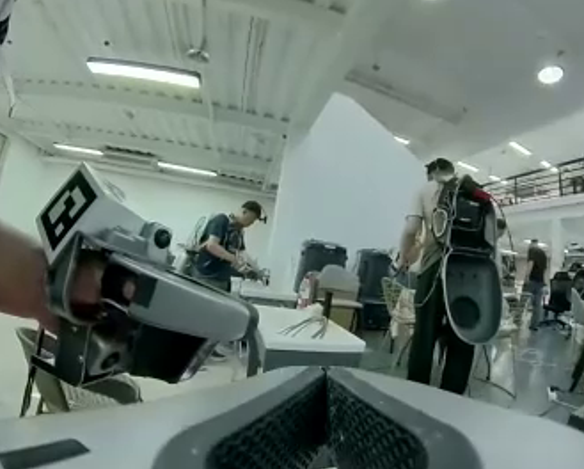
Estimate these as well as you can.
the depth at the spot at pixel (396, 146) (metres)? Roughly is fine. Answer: 4.34
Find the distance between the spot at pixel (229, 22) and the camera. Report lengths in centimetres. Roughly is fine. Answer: 187
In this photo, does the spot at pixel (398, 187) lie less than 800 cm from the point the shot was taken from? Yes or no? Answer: yes
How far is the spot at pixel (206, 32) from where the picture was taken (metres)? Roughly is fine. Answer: 2.01
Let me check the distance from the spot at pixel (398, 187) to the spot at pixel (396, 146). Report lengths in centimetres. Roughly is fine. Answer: 77
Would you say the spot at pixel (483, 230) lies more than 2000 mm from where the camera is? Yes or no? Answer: no
